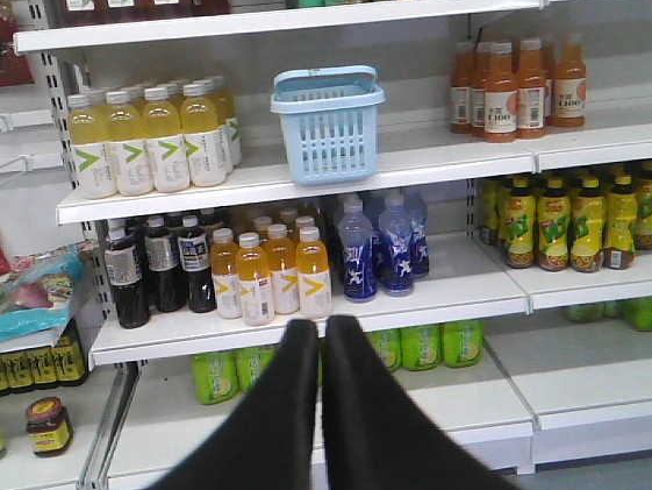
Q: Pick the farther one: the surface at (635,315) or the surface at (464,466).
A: That's the surface at (635,315).
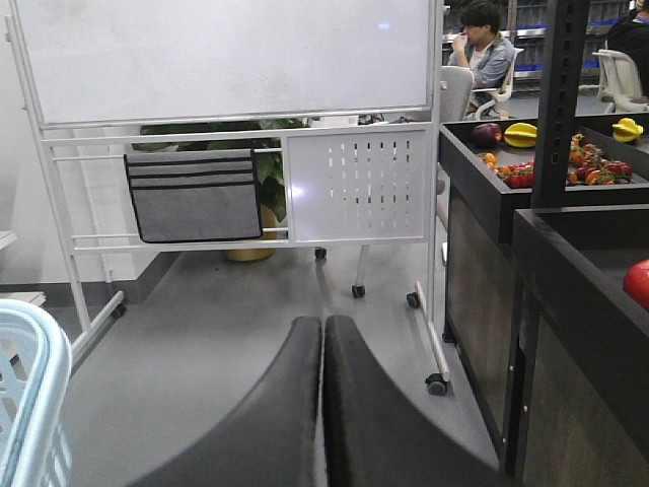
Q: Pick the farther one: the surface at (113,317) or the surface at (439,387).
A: That's the surface at (113,317).
